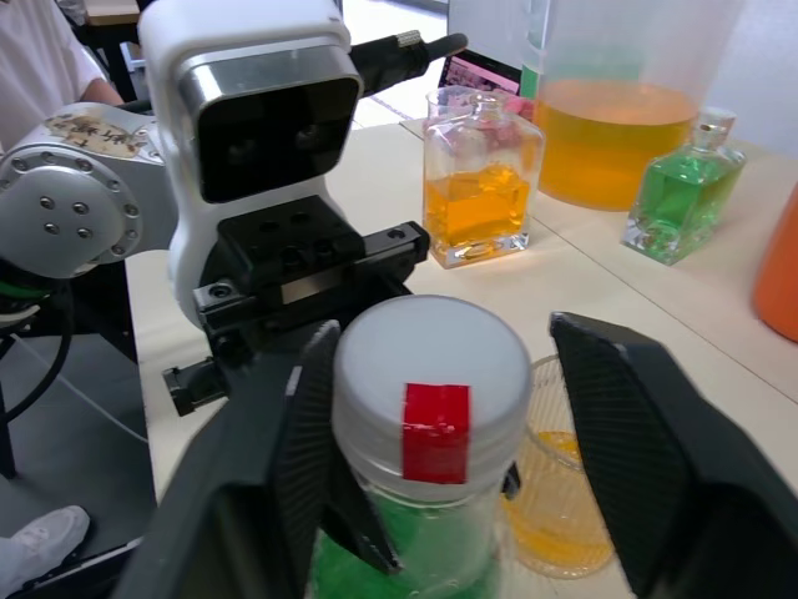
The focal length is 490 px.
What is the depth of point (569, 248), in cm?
47.7
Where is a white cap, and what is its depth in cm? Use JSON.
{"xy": [425, 340], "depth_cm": 9.3}
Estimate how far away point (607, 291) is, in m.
0.423
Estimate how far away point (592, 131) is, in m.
0.493
